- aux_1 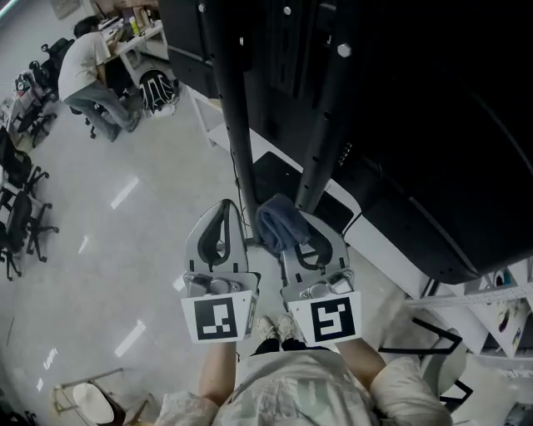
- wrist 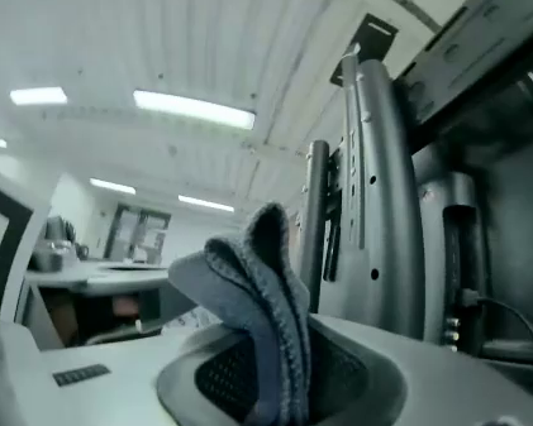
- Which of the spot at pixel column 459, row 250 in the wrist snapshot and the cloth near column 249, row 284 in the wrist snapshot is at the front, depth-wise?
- The cloth near column 249, row 284 in the wrist snapshot
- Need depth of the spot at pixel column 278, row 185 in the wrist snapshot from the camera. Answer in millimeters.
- ~3611 mm
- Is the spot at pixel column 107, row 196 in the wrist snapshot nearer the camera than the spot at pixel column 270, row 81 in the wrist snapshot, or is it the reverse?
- The spot at pixel column 270, row 81 in the wrist snapshot
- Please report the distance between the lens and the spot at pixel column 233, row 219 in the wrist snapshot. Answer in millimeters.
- ~5619 mm
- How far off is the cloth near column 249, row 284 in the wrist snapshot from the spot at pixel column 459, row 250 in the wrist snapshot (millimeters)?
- ~227 mm
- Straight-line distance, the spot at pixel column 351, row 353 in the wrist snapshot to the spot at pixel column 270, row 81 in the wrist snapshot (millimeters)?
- ~2080 mm
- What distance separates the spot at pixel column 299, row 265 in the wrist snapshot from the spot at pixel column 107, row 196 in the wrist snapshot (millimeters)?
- ~6107 mm
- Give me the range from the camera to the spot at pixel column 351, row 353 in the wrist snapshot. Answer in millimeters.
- ~59 mm
